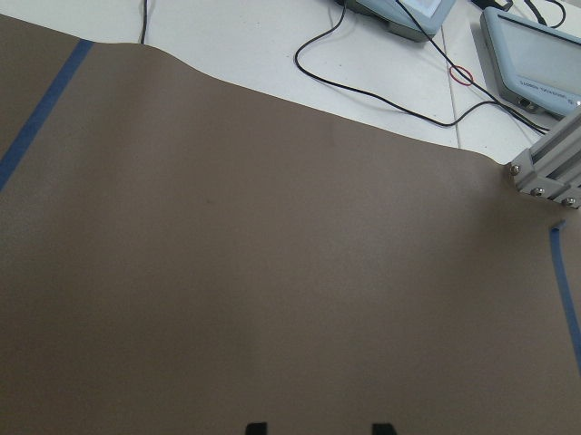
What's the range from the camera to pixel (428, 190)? Looking through the camera, pixel (428, 190) is about 34.4 centimetres away.
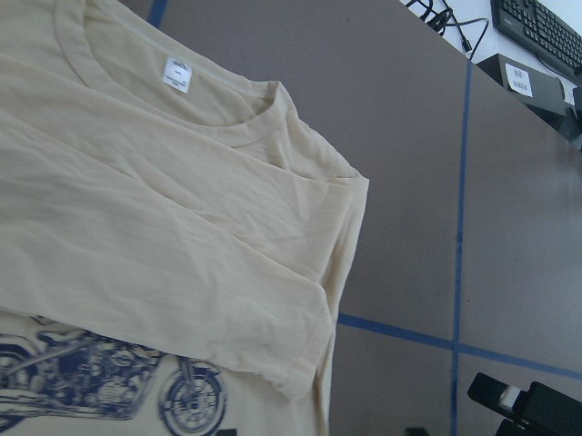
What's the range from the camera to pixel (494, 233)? Looking through the camera, pixel (494, 233) is about 57.2 centimetres away.
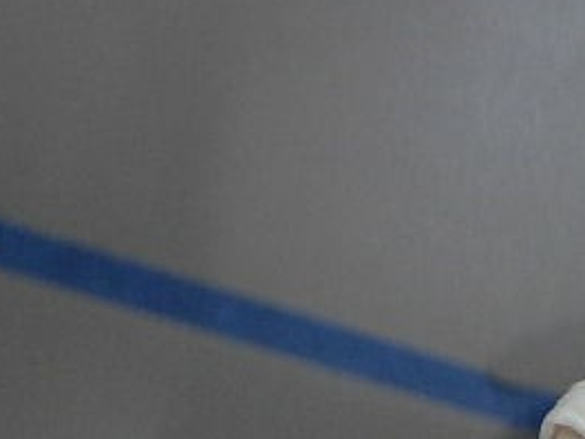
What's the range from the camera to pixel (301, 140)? Looking through the camera, pixel (301, 140) is about 25.2 centimetres away.
